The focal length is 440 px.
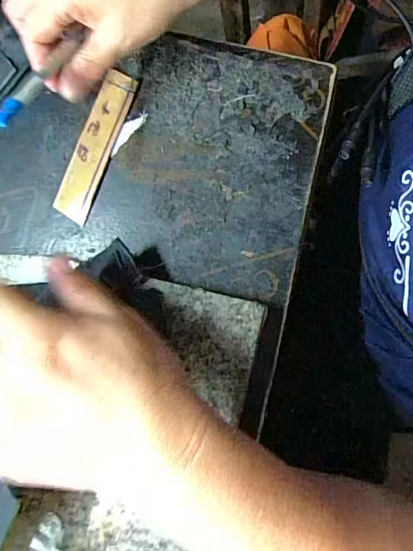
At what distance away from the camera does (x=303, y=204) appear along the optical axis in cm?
30.6

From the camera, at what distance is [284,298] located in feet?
1.002

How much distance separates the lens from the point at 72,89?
295 mm

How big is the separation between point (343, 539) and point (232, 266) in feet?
0.531

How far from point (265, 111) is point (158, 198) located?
0.102 m

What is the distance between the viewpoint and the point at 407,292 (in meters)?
0.294

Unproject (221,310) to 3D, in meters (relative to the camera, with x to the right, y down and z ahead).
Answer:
(0.013, 0.017, 0.295)

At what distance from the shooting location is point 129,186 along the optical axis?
331 mm

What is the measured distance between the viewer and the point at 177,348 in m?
0.299

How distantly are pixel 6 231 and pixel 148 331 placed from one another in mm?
161

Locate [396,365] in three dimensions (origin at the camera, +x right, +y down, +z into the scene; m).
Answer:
(0.166, 0.073, 0.377)

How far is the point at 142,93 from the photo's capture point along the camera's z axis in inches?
13.15

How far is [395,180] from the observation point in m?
0.298

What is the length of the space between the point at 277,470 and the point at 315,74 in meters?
0.262

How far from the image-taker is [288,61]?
31.2 cm

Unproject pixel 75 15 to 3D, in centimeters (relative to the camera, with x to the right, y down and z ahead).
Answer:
(-8.1, -16.6, 27.1)
